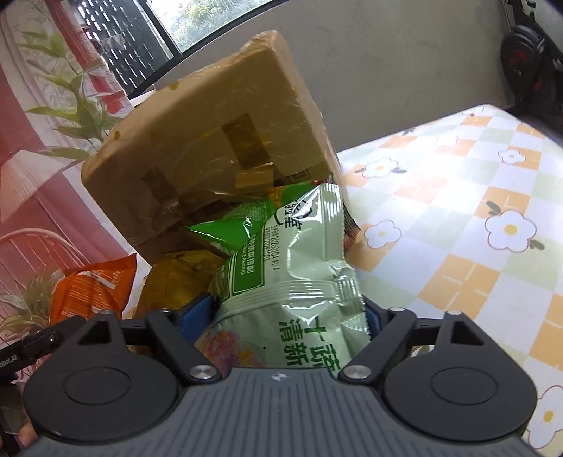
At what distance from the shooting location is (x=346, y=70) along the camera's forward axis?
46.23 inches

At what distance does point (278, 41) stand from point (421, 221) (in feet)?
0.742

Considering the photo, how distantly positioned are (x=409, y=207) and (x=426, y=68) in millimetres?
1376

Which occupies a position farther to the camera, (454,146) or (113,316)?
(454,146)

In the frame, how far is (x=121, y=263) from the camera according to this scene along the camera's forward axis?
8.02 inches

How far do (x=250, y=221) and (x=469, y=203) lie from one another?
0.228 m

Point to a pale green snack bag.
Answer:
[299,274]

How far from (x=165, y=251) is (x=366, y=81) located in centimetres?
136.5

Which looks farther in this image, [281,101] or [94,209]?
[94,209]

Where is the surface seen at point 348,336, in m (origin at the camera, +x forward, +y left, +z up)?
(0.098, -0.028, -0.043)

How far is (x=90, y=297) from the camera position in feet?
0.584

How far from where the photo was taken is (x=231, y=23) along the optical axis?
112.9cm

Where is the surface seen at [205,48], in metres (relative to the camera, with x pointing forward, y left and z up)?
(1.142, 0.407, 1.010)

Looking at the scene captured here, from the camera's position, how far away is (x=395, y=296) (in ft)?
0.665

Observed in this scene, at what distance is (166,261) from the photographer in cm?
25.5

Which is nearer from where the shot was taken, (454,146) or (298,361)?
(298,361)

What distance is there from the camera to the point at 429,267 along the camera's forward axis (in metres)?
0.203

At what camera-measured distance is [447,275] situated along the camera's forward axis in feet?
0.615
